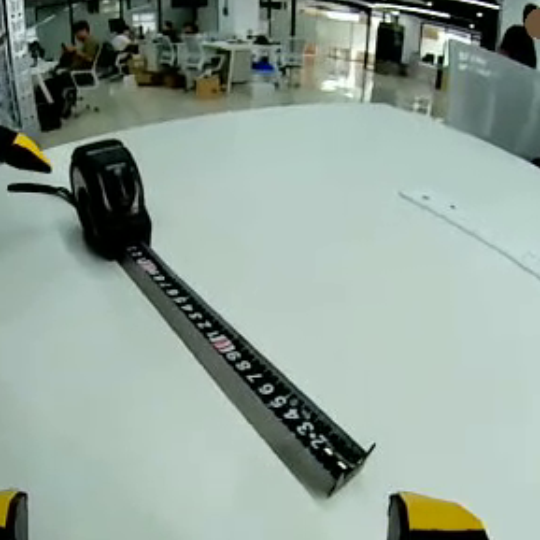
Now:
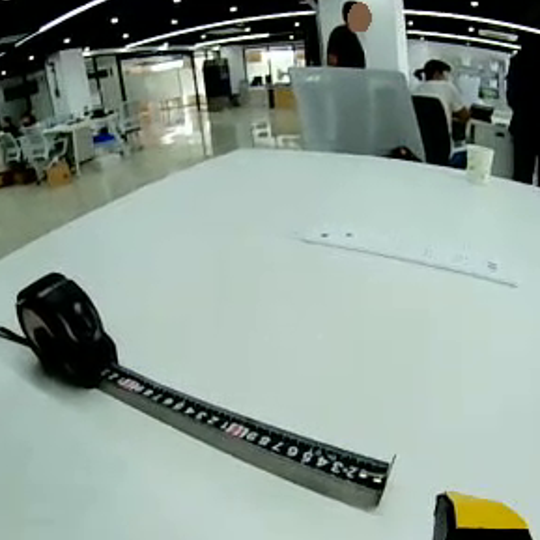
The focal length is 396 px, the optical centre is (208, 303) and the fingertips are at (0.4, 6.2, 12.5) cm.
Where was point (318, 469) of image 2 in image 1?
[283, 422]
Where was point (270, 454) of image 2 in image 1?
[240, 384]
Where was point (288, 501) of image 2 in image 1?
[243, 447]
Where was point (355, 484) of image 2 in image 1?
[315, 459]
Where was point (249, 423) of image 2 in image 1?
[239, 341]
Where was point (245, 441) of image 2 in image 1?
[223, 359]
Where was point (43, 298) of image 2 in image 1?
[91, 156]
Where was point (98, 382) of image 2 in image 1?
[121, 256]
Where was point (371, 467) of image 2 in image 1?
[343, 447]
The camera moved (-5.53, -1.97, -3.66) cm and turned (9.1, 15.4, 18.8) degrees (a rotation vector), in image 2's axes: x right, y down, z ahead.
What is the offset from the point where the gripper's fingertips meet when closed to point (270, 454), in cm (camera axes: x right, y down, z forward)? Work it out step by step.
Match in image 1: (240, 384)
Lens distortion: small
Corrected for the turn = (240, 384) rotated by (-9.1, -15.4, -18.8) degrees = (170, 454)
Parallax in x = 170 - 270 = -100 px
Pixels from centre = 170 - 208 = -38 px
Depth = (focal length · move right - pixels from centre · move ahead) / parallax = (396 · (-5.53) - (-38) · (-3.66)) / (-100) = (-2189.88 - 139.08) / (-100) = -2328.96 / (-100) = 23.3 cm
Right of the camera ≈ 3.8 cm
Down from the camera ≈ 9.5 cm
From the fingertips = (right, down, depth) - fingertips = (3.8, 9.5, 23.3) - (0.4, 6.2, 12.5) = (3.4, 3.3, 10.8) cm
If I closed now, would that point be between the fingertips? no
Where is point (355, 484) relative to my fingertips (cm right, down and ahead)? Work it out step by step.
Match in image 1: (315, 459)
Lens distortion: too large to triangulate
Estimated depth ≈ 19.6 cm
Right of the camera ≈ 8.3 cm
Down from the camera ≈ 10.3 cm
From the fingertips = (right, down, depth) - fingertips = (8.3, 10.3, 19.6) - (0.4, 6.2, 12.5) = (7.9, 4.1, 7.1) cm
If I closed now, would that point be between the fingertips? no
